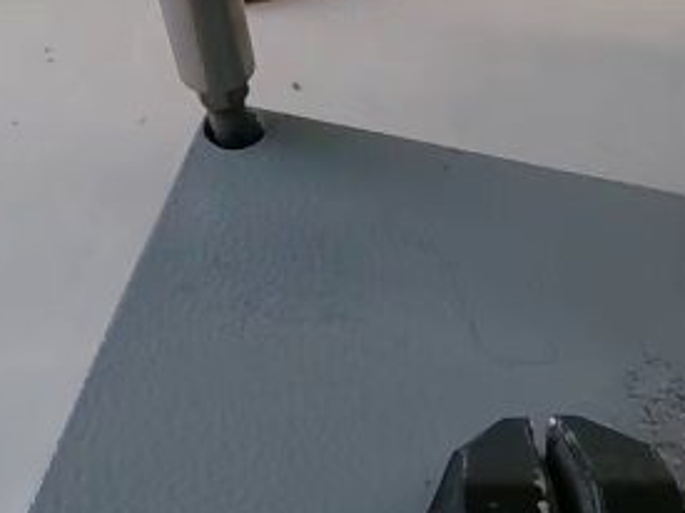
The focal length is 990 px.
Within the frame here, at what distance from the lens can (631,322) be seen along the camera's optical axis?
0.112m

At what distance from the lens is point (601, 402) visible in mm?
105

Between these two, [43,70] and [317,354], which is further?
[43,70]

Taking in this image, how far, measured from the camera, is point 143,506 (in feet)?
0.321

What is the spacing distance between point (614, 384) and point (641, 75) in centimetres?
13.4

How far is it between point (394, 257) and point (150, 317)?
2.9 cm

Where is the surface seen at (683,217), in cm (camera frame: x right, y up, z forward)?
(4.3, 0.5, 12.3)

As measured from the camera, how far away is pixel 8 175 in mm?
199

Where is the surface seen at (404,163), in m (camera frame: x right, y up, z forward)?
(0.008, 0.012, 0.127)

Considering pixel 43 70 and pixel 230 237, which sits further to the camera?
pixel 43 70

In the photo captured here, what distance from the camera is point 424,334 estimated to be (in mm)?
111

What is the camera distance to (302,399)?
10.5 cm

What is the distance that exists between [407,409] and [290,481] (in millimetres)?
15

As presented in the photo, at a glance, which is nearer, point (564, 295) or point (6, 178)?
point (564, 295)

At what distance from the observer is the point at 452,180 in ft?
0.413

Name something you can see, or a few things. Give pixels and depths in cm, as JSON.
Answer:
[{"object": "grey lid", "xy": [392, 320], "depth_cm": 11.2}]

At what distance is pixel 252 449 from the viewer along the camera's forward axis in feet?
0.333
